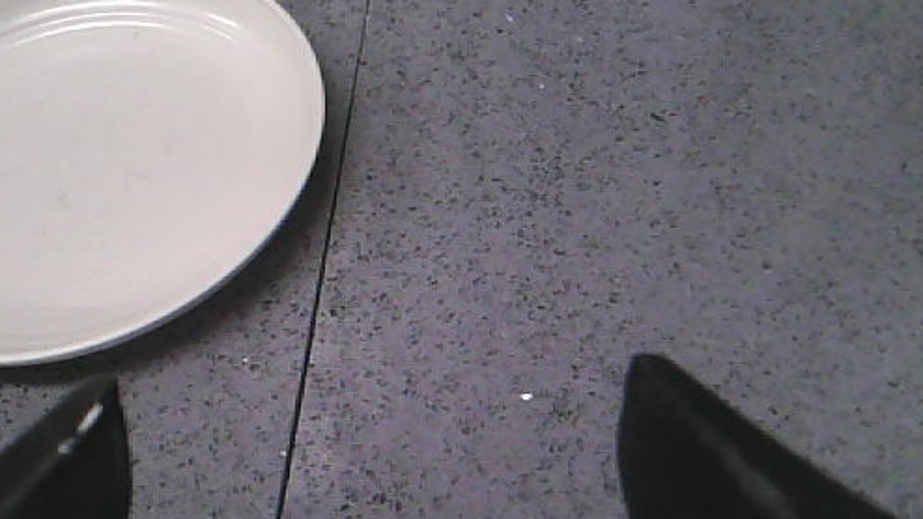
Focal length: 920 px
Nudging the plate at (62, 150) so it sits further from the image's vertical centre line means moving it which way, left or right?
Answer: left
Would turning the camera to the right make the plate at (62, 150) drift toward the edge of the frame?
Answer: yes
